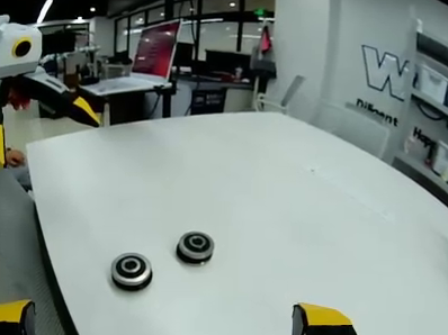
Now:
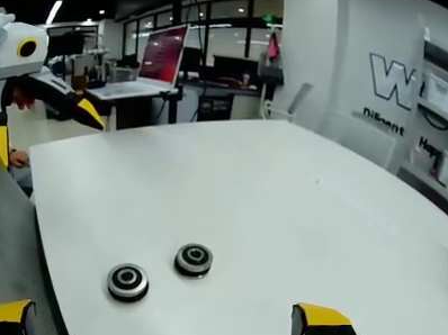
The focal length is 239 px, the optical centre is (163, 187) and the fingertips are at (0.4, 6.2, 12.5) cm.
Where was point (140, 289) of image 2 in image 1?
[144, 278]
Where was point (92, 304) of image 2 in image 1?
[96, 293]
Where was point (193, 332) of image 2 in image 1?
[197, 319]
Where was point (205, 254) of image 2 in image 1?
[206, 241]
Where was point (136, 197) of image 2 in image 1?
[135, 189]
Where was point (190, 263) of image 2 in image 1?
[192, 250]
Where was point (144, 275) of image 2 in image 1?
[148, 264]
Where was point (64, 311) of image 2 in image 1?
[68, 302]
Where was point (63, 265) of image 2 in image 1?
[66, 257]
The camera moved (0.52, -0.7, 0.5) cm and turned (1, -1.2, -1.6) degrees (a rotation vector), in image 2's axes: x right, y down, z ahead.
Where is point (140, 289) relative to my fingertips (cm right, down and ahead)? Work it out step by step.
Match in image 1: (144, 278)
Lens distortion: small
With the camera's turn undone = (144, 278) rotated by (-1, 1.2, 1.6) degrees = (146, 282)
Disparity in y = 282 - 289 = -7 px, too small to triangulate
Depth by eye ~ 21.9 cm
Right of the camera ~ -2.3 cm
Down from the camera ~ 10.1 cm
Offset = (right, down, depth) - fingertips = (-2.3, 10.1, 21.9) - (0.4, 6.2, 12.5) = (-2.7, 3.9, 9.4) cm
Between the fingers? no
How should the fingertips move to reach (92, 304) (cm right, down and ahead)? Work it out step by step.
Match in image 1: (96, 293)
Lens distortion: too large to triangulate
Depth by eye ~ 21.5 cm
Right of the camera ~ -7.2 cm
Down from the camera ~ 11.9 cm
Offset = (right, down, depth) - fingertips = (-7.2, 11.9, 21.5) - (0.4, 6.2, 12.5) = (-7.6, 5.7, 9.0) cm
Between the fingers? no
